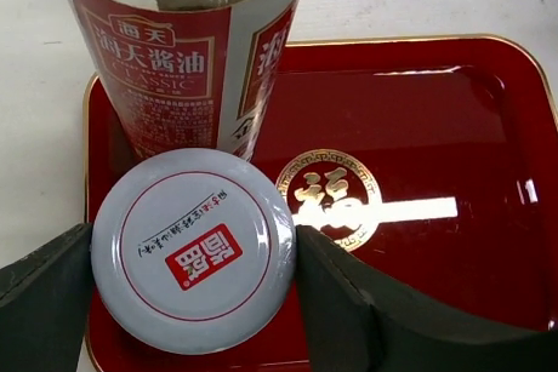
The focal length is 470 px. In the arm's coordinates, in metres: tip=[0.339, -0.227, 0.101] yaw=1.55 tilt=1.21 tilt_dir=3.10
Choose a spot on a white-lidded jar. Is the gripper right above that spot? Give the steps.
White-lidded jar: at (192, 236)
Where the gripper would land: (194, 236)
Gap right in the image: about -0.001 m
Gap up in the image: about -0.003 m
Image right, in the arm's axes = (cos(yaw), sin(yaw)) = (cos(1.55), sin(1.55)) = (0.021, 1.000)
Image up, in the arm's axes = (-sin(yaw), cos(yaw)) = (-1.000, 0.021)
Move = gap right * image right + gap up * image up = -0.001 * (0.021, 1.000) + (-0.003) * (-1.000, 0.021) = (0.003, -0.001) m
Target = tip + move = (0.339, -0.227) + (0.003, -0.001) = (0.342, -0.228) m
Distance to move = sqrt(0.003^2 + (-0.001)^2) = 0.003 m
Lined up (within 0.02 m)? 0.003 < 0.02, so yes
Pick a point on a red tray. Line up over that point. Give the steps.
Red tray: at (432, 133)
Where the gripper would land: (194, 236)
Gap right in the image: about 0.129 m
Gap up in the image: about 0.075 m
Image right, in the arm's axes = (cos(yaw), sin(yaw)) = (cos(1.55), sin(1.55)) = (0.021, 1.000)
Image up, in the arm's axes = (-sin(yaw), cos(yaw)) = (-1.000, 0.021)
Move = gap right * image right + gap up * image up = 0.129 * (0.021, 1.000) + 0.075 * (-1.000, 0.021) = (-0.072, 0.131) m
Target = tip + move = (0.339, -0.227) + (-0.072, 0.131) = (0.267, -0.096) m
Distance to move = sqrt((-0.072)^2 + 0.131^2) = 0.149 m
Lined up to begin with (within 0.02 m)? 0.149 >= 0.02, so no
